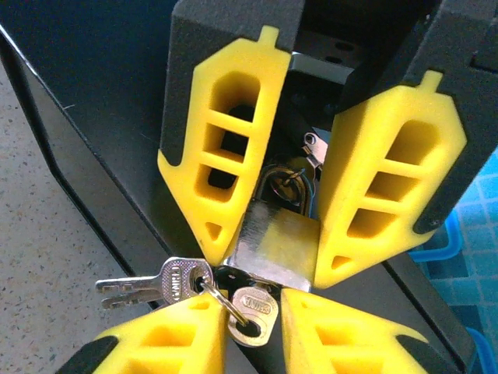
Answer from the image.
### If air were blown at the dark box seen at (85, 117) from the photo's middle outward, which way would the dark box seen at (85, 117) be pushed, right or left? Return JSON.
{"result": "left"}

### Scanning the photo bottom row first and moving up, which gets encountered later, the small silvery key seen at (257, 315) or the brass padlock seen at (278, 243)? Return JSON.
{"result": "the brass padlock"}

